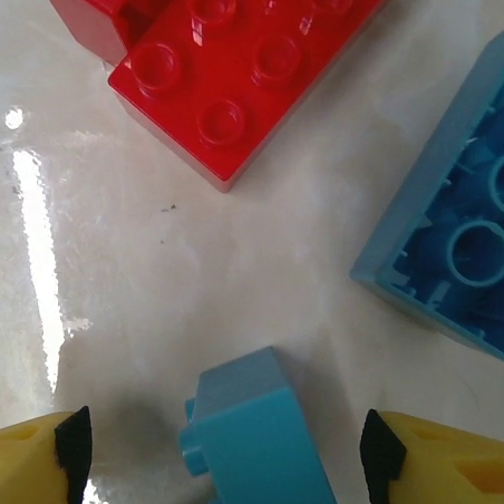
Operator: Which of the gripper's sides, left or right, faces the upturned blue brick seen at (474, 220) from the wrist camera's view?
Robot: Right.
Operator: Looking from the bottom of the picture upward, is the light-blue brick seen at (251, 443) seen earlier than the upturned blue brick seen at (474, 220)?
Robot: Yes.
Operator: Which word wrongly describes where the upturned blue brick seen at (474, 220) is relative to the red brick seen at (234, 64), left or right?
Robot: Left.
